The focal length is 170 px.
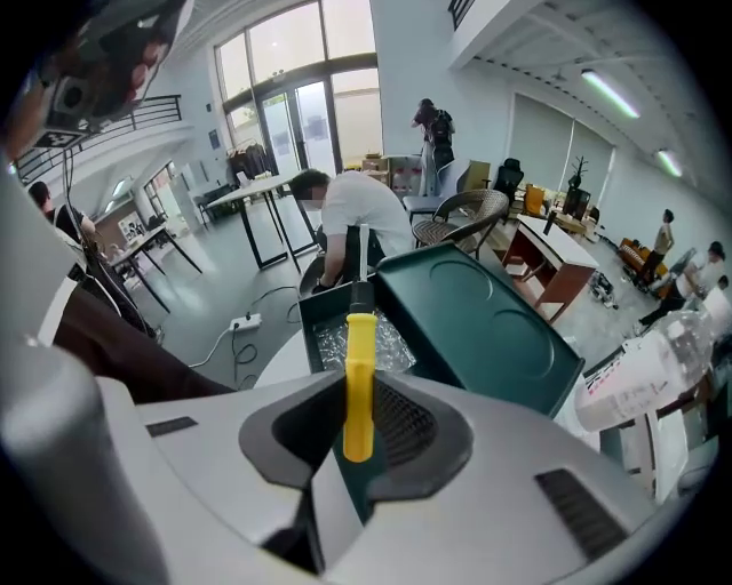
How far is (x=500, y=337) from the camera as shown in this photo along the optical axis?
14.8 centimetres

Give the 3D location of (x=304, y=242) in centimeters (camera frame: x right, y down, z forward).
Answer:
(-67.7, -54.4, 194.3)

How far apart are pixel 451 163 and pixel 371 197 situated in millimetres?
1085

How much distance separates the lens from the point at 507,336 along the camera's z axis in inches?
5.80

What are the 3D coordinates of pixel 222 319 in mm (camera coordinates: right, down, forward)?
(-1175, 257, 1211)

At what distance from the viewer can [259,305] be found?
50.98 inches

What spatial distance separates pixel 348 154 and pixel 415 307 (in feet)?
13.89

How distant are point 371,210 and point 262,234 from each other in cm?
205.9

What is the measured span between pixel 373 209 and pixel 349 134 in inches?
136.92

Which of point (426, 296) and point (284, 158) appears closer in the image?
point (426, 296)

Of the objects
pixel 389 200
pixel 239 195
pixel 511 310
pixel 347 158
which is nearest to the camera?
pixel 511 310

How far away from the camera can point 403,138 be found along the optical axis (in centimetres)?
262.6

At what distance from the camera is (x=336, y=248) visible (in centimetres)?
91.0

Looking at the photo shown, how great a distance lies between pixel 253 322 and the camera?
1138 millimetres

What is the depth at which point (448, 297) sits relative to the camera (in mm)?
192

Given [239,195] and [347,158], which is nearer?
[239,195]

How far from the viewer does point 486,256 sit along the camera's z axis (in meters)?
1.45

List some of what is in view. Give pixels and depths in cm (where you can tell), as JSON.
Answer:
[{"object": "screwdriver handle", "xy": [359, 384], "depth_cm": 9.2}, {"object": "drawer", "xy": [396, 347]}]
